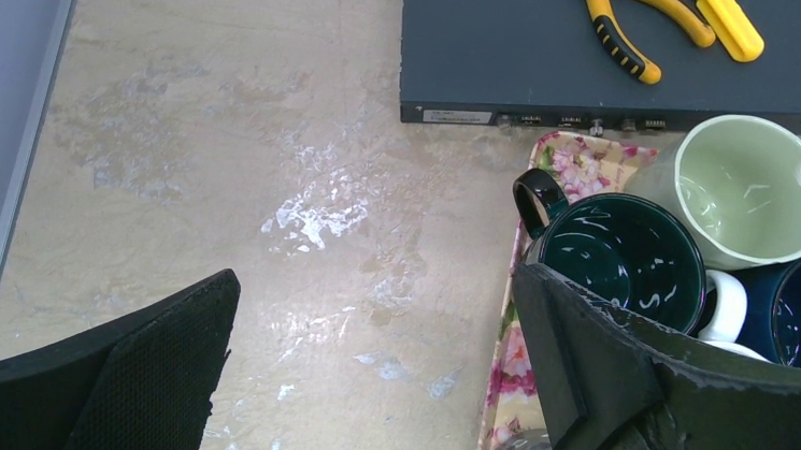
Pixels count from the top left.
Moving sideways, through which edge could the dark teal cup @ (611, 240) leave the frame only after the longer trip: right or left? Answer: left
If the gripper drifted off the dark teal cup @ (611, 240) and ended up over the pale green cup @ (738, 180), which way did it drift, left or right? Answer: right
In the unaltered camera image, is the pale green cup @ (738, 180) to the right or left of the gripper? Answer: right
